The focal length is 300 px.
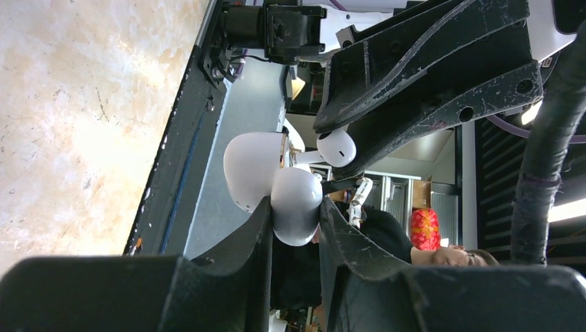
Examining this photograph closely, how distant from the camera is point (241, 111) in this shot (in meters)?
0.598

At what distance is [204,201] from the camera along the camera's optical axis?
48.2 cm

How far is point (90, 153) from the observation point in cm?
25.5

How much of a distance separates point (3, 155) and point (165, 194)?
19.2cm

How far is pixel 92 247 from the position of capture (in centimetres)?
27.0

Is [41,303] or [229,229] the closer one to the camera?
[41,303]

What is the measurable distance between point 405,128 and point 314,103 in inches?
171.79

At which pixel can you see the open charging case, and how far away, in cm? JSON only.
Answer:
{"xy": [293, 208], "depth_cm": 12.4}

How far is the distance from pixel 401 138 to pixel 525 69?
0.252 feet

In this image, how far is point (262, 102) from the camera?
0.731 m

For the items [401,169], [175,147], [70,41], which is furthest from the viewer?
[401,169]

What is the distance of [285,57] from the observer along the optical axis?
1.449ft

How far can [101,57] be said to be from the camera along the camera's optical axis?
0.252 meters

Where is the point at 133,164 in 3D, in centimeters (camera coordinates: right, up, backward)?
(-17.2, 0.2, -31.0)

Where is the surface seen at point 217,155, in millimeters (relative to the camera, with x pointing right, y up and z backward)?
(-138, 17, -510)

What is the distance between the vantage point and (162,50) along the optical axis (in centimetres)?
33.3

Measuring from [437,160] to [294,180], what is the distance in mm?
4417

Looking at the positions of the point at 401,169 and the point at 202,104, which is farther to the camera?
the point at 401,169
